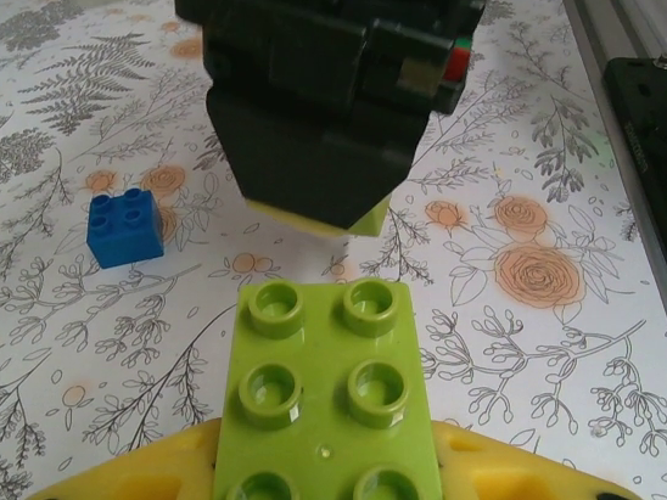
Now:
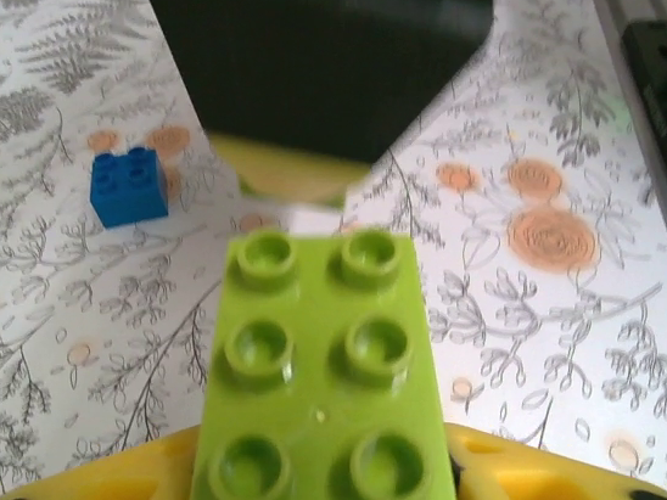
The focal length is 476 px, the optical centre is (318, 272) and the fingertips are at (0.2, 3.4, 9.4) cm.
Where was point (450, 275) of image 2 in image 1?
[439, 313]
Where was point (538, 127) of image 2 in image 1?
[523, 163]
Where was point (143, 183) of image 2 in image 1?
[138, 224]
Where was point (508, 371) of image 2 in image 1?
[495, 408]
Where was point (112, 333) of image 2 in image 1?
[107, 374]
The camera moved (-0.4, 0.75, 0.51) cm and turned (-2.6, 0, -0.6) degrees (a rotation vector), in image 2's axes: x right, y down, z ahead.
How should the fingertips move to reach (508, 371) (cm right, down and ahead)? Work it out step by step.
Same point in image 1: (495, 408)
Lens distortion: small
With the camera's turn undone = (495, 408) rotated by (2.6, 0, 0.6) degrees = (492, 387)
Shift in x = 492 - 508 = -16 px
Pixels from centre = 492 - 318 = 174 px
Depth = (focal length * move right - pixels from centre * move ahead) / shift = (476 * (-0.4) - 174 * 0.51) / (-16) = (-190.4 - 88.74) / (-16) = -279.14 / (-16) = 17.4 cm
Right of the camera = (x - centre x) * depth / focal length = (508 - 318) * 17.4 / 476 = 6.9 cm
Down from the camera = (y - centre y) * depth / focal length = (371 - 272) * 17.4 / 476 = 3.6 cm
From the fingertips = (right, down, depth) - fingertips = (6.9, 3.6, 17.4) - (0.2, 3.4, 9.4) = (6.7, 0.2, 8.0) cm
Between the fingers? no
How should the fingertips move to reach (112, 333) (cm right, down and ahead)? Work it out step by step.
Same point in image 1: (107, 374)
Lens distortion: small
With the camera's turn undone = (107, 374) rotated by (2.6, 0, 0.6) degrees = (108, 349)
Shift in y = 349 - 333 = 16 px
Pixels from centre = 349 - 272 = 77 px
Depth = (focal length * move down - pixels from centre * move ahead) / shift = (476 * 0.75 - 77 * 0.51) / 16 = (357 - 39.27) / 16 = 317.73 / 16 = 19.9 cm
Right of the camera = (x - centre x) * depth / focal length = (112 - 318) * 19.9 / 476 = -8.6 cm
Down from the camera = (y - centre y) * depth / focal length = (333 - 272) * 19.9 / 476 = 2.6 cm
From the fingertips = (right, down, depth) - fingertips = (-8.6, 2.6, 19.9) - (0.2, 3.4, 9.4) = (-8.8, -0.8, 10.5) cm
Between the fingers? no
